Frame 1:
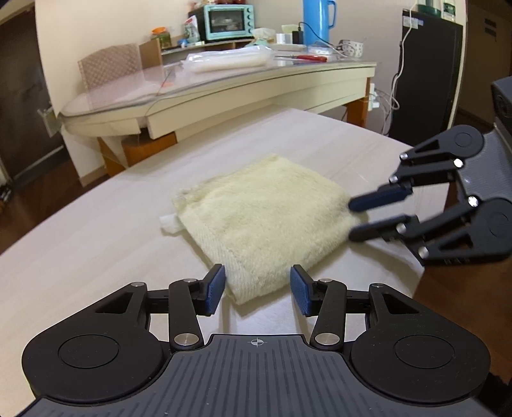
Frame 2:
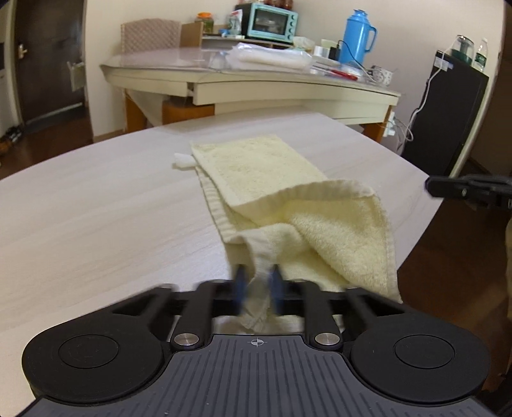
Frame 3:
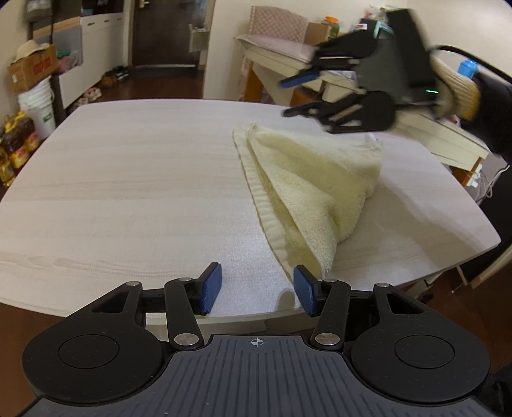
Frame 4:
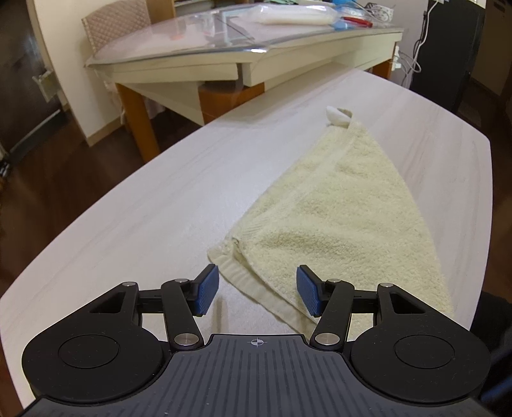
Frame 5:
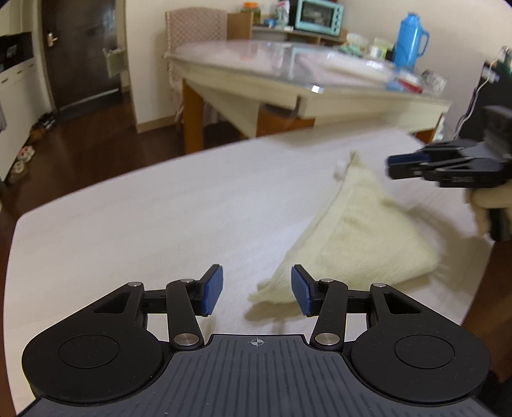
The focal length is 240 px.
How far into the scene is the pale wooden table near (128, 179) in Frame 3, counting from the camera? ~0.221 meters
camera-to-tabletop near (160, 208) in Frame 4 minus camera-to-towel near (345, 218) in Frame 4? ~0.037 meters
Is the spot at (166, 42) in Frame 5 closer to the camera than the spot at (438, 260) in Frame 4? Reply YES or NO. NO
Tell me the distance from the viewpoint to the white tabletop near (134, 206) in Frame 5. ~0.257 meters
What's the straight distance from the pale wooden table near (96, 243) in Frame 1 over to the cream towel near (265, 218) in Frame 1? ~0.184 meters
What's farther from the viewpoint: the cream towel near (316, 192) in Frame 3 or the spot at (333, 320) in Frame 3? the cream towel near (316, 192) in Frame 3
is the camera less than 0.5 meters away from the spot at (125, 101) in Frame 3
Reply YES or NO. YES
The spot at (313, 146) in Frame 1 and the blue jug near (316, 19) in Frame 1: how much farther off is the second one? ~0.448 meters
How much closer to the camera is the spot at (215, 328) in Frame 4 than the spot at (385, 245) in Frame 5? 0.061 meters
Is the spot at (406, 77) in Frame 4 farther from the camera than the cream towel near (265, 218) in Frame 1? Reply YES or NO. YES
